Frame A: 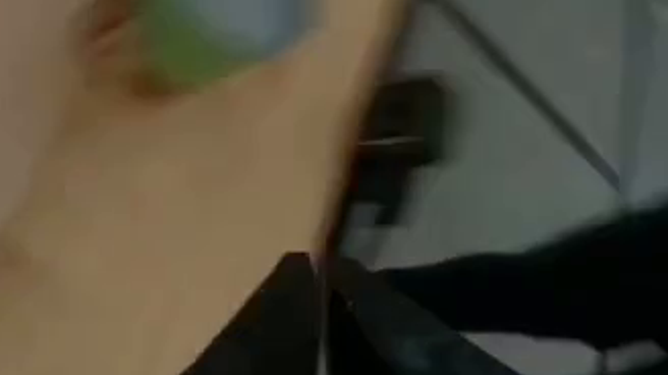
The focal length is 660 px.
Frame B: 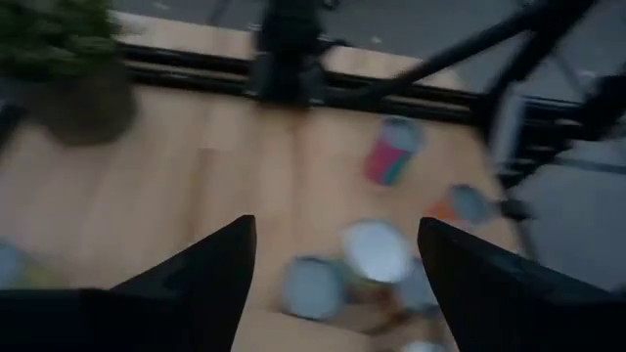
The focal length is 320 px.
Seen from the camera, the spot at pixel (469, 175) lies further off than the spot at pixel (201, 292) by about 1.5 ft.
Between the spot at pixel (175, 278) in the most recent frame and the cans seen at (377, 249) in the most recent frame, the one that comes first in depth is the spot at pixel (175, 278) in the most recent frame.
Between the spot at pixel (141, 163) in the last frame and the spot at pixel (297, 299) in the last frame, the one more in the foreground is the spot at pixel (297, 299) in the last frame.
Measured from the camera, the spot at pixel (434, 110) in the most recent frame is 1.9 ft away.
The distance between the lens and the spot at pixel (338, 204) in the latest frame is 1.5 ft.
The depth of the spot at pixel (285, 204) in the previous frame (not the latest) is 1.1 ft.
